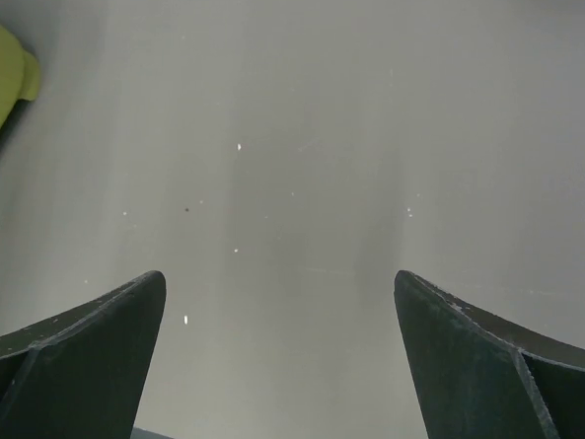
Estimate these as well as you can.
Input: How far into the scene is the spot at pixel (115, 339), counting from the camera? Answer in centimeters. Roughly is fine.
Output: About 10 centimeters.
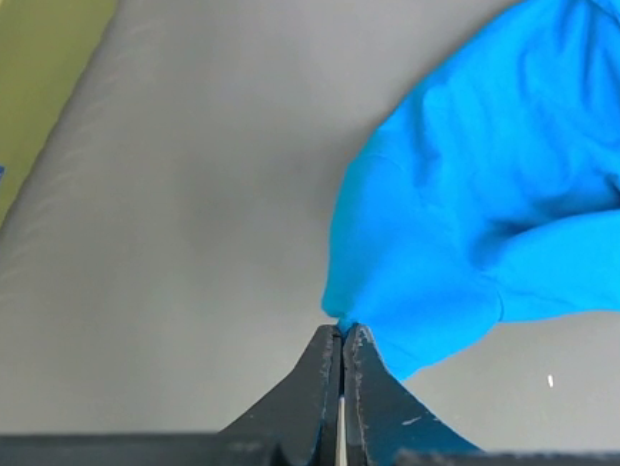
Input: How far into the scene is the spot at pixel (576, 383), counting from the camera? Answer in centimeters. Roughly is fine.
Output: About 39 centimeters.
